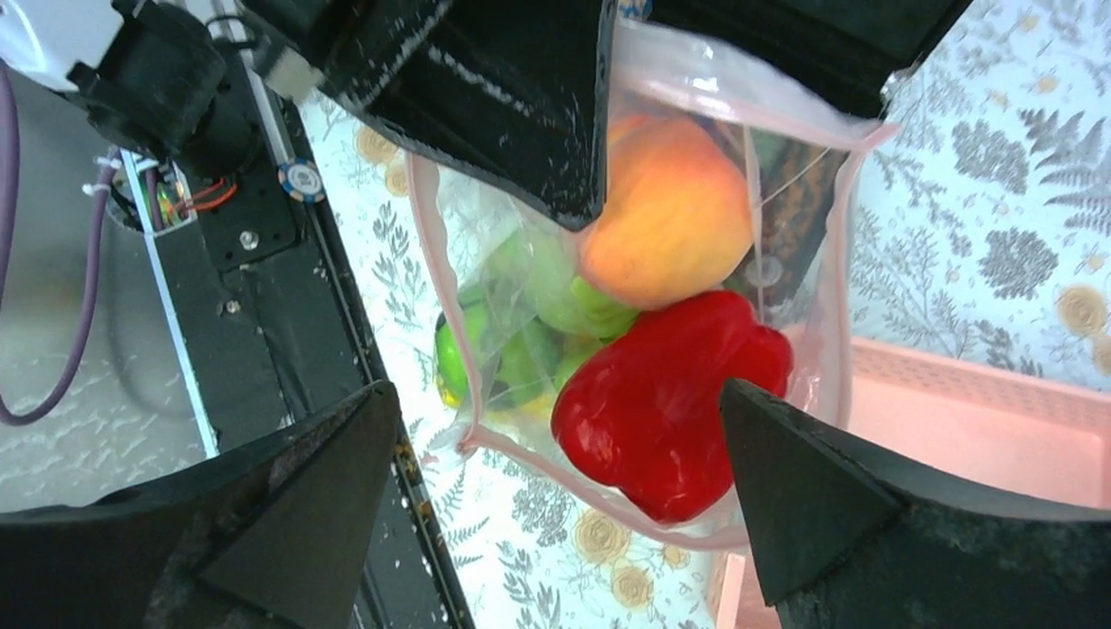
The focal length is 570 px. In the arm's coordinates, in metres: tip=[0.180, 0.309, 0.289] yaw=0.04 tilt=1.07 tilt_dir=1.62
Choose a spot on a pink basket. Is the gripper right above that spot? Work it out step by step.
Pink basket: pixel (1008, 429)
Spot straight below the gripper: (562, 402)
Offset right in the image ≈ 0.331 m
Offset up in the image ≈ -0.010 m
Image right, in the arm's axes = (cos(yaw), sin(yaw)) = (cos(0.04), sin(0.04)) = (0.999, 0.040)
Image up, in the arm's axes = (-sin(yaw), cos(yaw)) = (-0.040, 0.999)
Move = offset right × image right + offset up × image up = 0.331 × (0.999, 0.040) + (-0.010) × (-0.040, 0.999) = (0.331, 0.003) m
New position = tip + move = (0.180, 0.309) + (0.331, 0.003) = (0.511, 0.312) m
Length of the move = √(0.331² + 0.003²) = 0.331 m
Lined up (within 0.02 m)? 0.331 ≥ 0.02, so no
